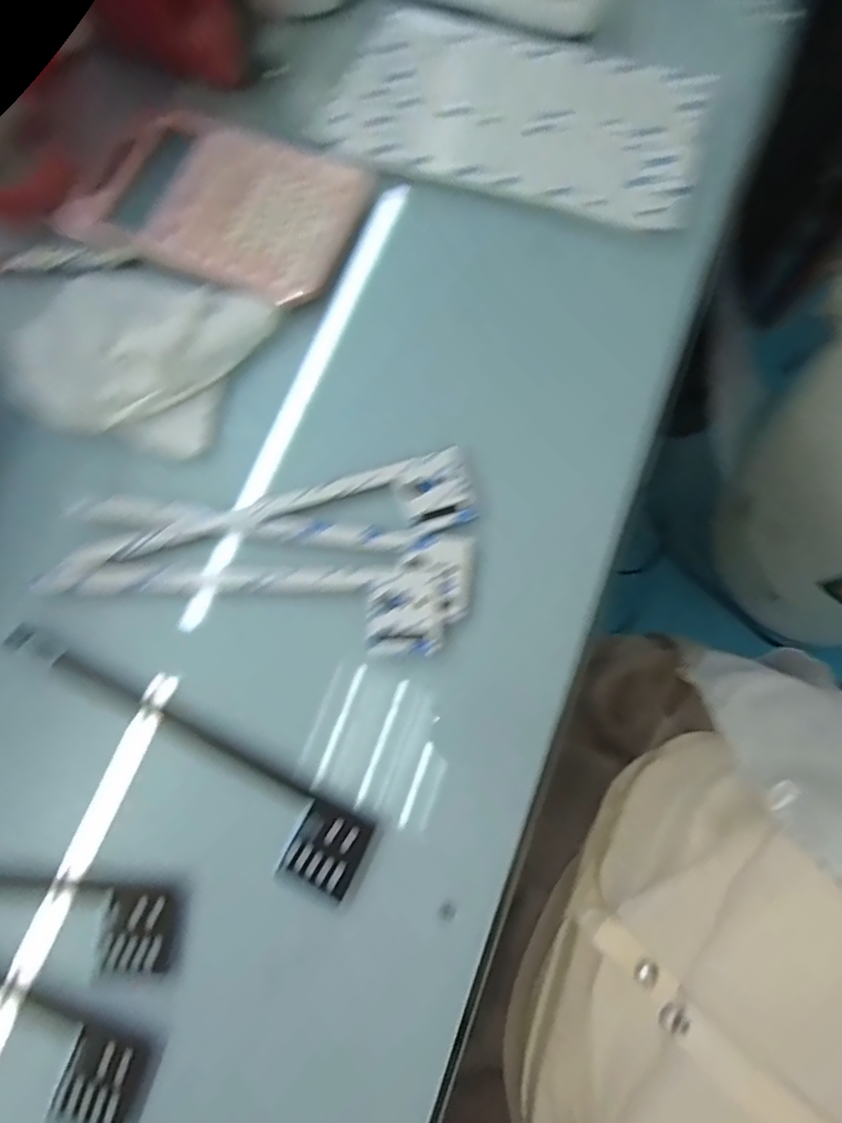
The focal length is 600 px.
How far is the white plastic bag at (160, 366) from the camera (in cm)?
36.2
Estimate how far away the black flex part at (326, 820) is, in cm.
30.2
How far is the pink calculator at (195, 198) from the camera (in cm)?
39.2
